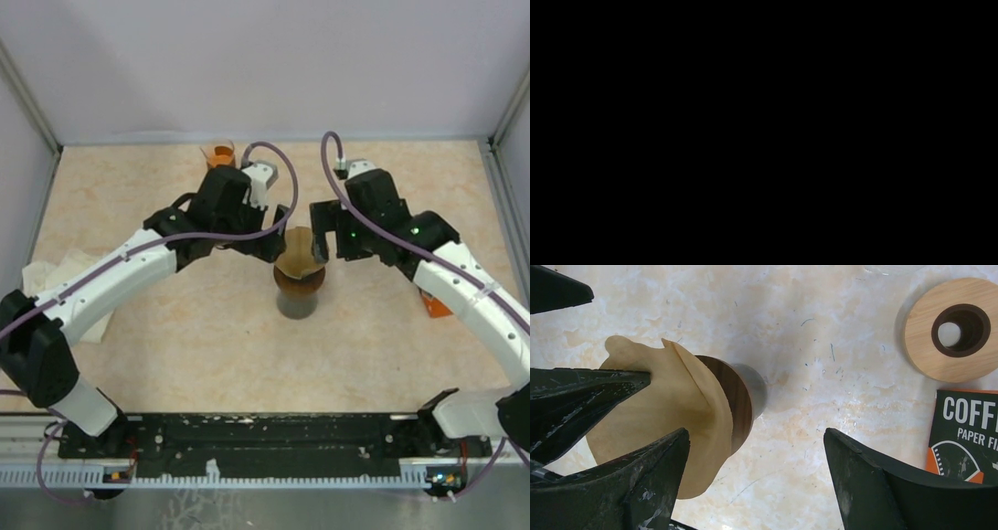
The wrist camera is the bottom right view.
### Say the depth of the black-and-orange filter box near (966, 431). In mm, please. Leave out the unit.
253

### sideways move needed to align with the black-and-orange filter box near (966, 431)? In mm, please.
right by 221

